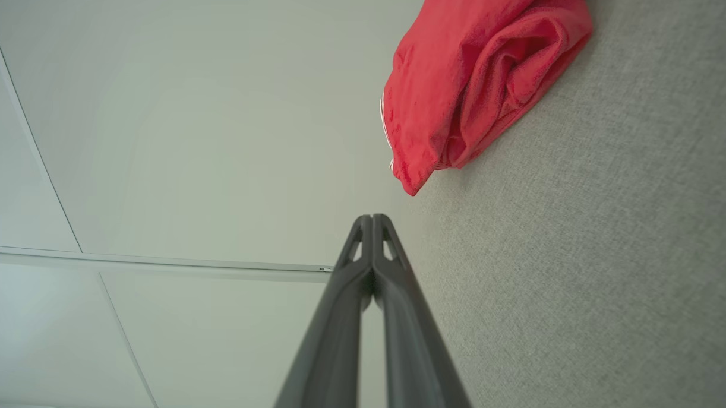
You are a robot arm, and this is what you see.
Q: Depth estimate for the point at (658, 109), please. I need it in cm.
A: Maybe 10.8 cm.
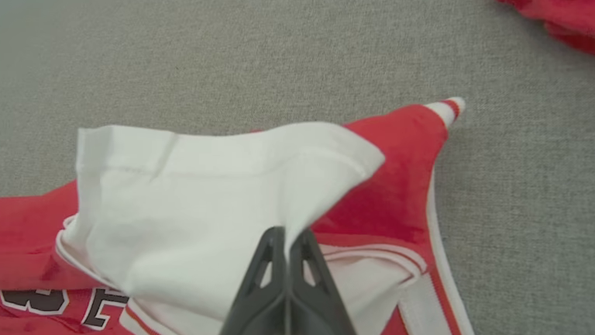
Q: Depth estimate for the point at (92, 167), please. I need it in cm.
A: Maybe 13.7 cm.
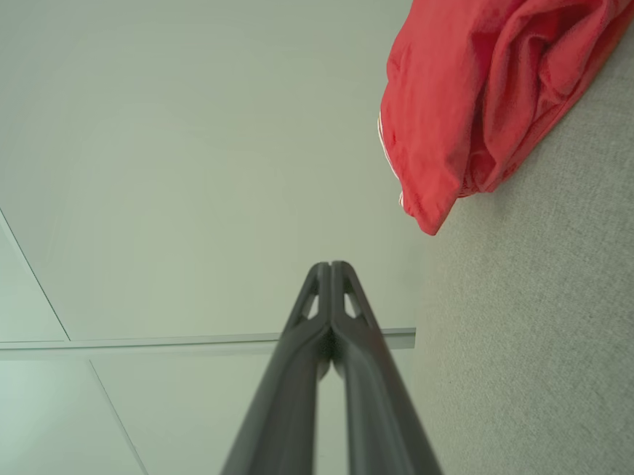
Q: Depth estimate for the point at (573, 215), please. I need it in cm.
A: Maybe 16.0 cm.
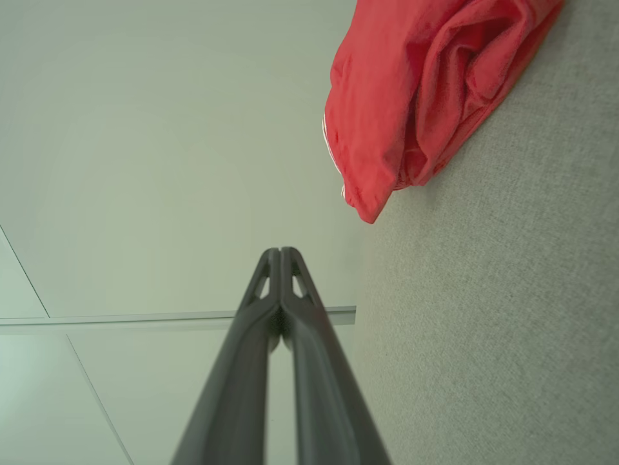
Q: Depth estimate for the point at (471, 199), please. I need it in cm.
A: Maybe 19.2 cm.
